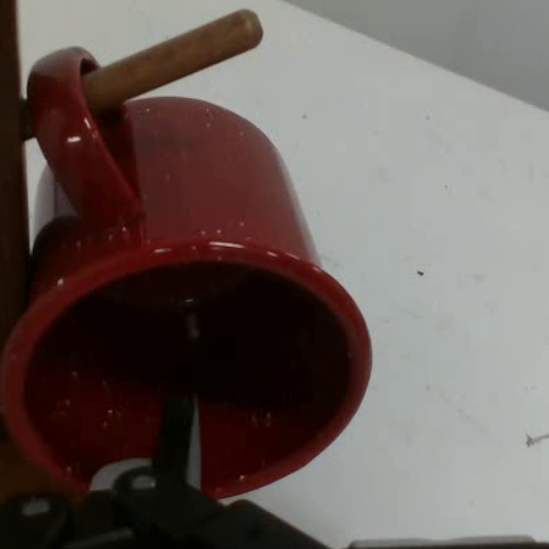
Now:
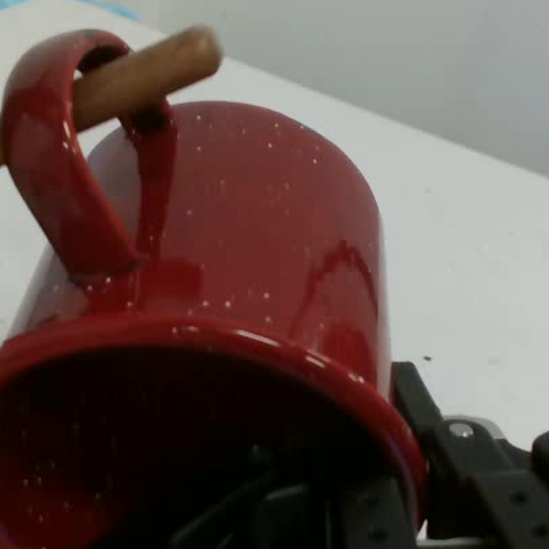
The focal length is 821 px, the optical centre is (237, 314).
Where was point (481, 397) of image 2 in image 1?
[463, 306]
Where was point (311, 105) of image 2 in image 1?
[321, 31]
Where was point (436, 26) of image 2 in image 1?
out of view
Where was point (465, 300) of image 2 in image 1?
[454, 221]
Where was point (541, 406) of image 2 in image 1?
[514, 315]
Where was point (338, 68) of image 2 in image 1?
out of view
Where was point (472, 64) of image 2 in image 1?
out of view
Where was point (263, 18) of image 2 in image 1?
out of view
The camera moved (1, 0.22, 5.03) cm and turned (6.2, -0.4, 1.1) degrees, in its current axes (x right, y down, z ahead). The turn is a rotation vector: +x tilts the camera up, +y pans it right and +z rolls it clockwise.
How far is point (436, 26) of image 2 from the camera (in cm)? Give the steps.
Match in image 1: out of view, so can't triangulate
Estimated depth ~ 83.3 cm
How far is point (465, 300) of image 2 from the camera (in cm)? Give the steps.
Match in image 1: (454, 221)
Lens distortion: small
Without the rotation = (454, 221) rotated by (-6.2, 0.4, -1.1) degrees = (458, 306)
Disparity in x = 458 - 465 = -7 px, too small to triangulate
Estimated depth ~ 39.2 cm
